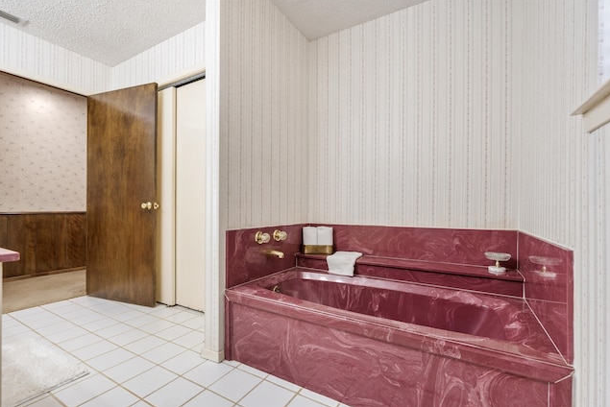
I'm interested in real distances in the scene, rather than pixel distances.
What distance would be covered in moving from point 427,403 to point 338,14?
99.9 inches

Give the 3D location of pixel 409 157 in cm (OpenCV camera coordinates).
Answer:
(79, -35, 207)

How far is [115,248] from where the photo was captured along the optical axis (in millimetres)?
2630

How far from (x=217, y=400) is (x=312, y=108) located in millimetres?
2213

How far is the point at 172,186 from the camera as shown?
8.20ft

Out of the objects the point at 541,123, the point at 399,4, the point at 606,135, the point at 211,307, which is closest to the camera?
the point at 606,135

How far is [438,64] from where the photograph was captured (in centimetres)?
197

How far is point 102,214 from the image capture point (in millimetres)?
2704

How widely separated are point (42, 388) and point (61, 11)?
278cm

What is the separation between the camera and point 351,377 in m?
1.24

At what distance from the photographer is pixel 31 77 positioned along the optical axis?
8.70 ft

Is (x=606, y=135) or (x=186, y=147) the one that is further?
(x=186, y=147)

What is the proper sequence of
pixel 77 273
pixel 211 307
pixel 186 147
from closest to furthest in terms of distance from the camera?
pixel 211 307, pixel 186 147, pixel 77 273

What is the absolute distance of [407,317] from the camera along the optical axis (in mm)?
1725

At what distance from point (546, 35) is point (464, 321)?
1471 mm

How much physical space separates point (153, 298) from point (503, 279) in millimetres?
2689

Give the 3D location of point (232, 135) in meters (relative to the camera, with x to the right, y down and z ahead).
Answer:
(-0.46, -0.43, 1.74)

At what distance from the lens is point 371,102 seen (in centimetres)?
223

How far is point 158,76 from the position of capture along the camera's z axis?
2777 mm

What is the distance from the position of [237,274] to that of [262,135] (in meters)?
0.98

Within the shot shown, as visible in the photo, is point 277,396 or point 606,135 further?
point 277,396

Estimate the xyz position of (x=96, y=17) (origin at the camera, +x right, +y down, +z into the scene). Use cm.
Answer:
(-178, -159, 234)

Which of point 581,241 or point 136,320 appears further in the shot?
point 136,320
